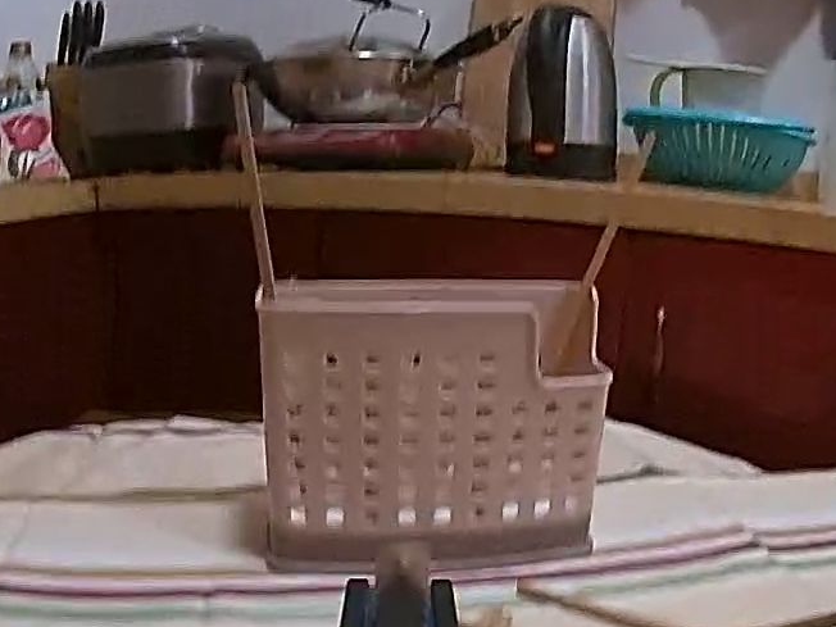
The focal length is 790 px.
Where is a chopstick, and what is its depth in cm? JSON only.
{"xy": [575, 604], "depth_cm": 38.5}
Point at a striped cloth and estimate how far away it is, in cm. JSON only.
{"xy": [48, 616], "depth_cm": 36.2}
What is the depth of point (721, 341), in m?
0.773
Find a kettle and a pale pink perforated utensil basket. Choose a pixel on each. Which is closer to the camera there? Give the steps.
Kettle: pixel (560, 89), depth ≈ 89.7 cm
Pale pink perforated utensil basket: pixel (417, 419), depth ≈ 39.5 cm
Compare the depths: 39.5 < 89.7
Closer: pale pink perforated utensil basket
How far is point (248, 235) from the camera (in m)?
0.948
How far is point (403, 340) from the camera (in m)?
0.378
